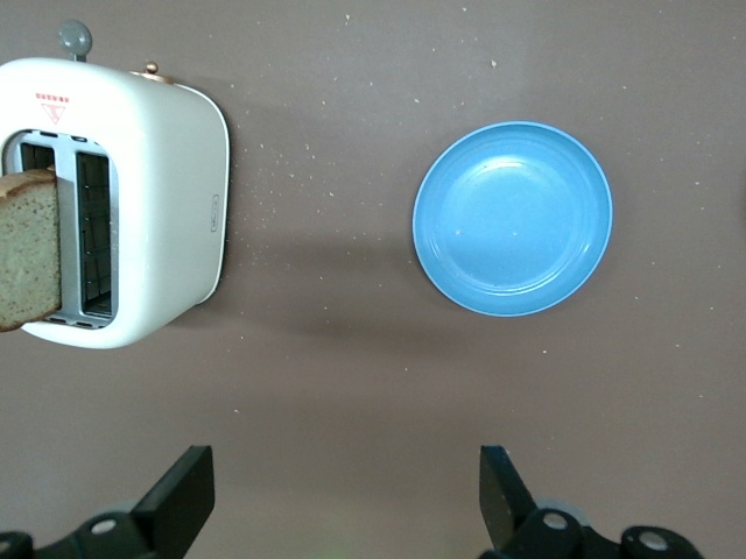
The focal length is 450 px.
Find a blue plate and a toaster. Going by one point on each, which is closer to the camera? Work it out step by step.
Blue plate: pixel (512, 219), depth ≈ 47.1 cm
Toaster: pixel (163, 198), depth ≈ 35.3 cm
Compare the depths: 35.3 < 47.1
Closer: toaster
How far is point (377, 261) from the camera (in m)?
0.50
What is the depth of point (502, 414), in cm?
54.2
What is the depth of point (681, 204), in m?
0.47
